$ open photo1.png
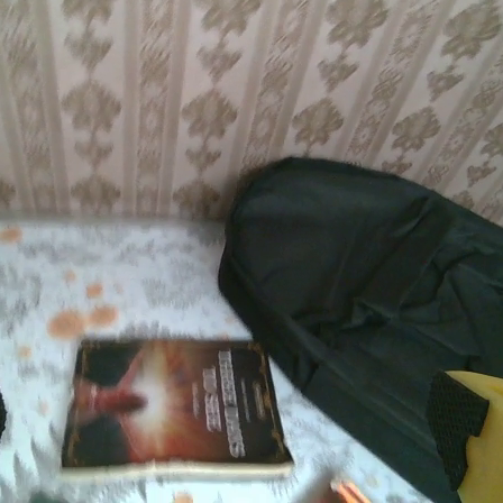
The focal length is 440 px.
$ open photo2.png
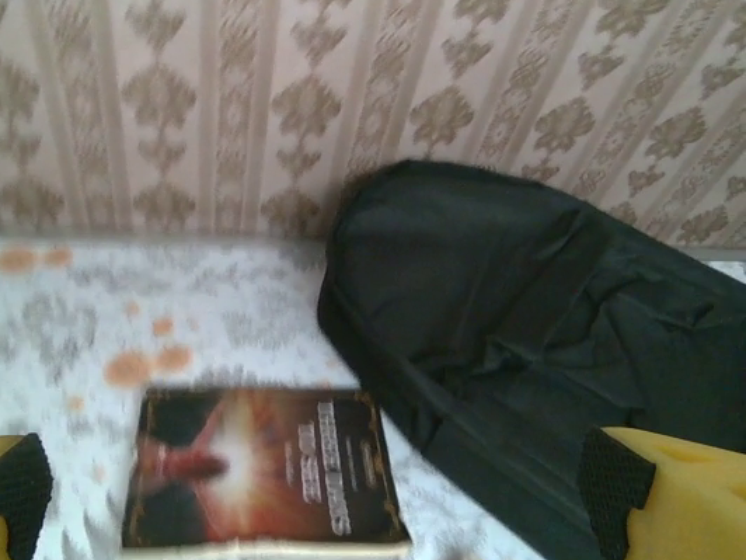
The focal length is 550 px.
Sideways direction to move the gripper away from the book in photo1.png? right
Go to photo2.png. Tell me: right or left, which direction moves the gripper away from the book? right
